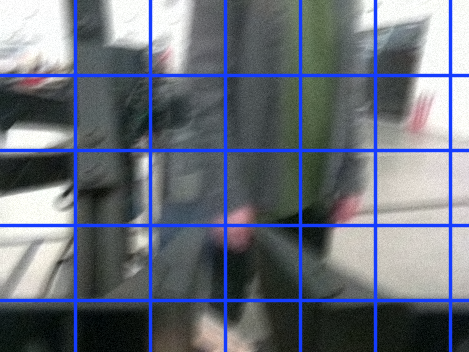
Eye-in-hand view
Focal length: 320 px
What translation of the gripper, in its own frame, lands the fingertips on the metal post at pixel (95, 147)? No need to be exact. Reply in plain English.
The fingertips will meet the metal post at pixel (95, 147) after a gripper-frame move of 6 cm to the left, 2 cm up and 6 cm forward.

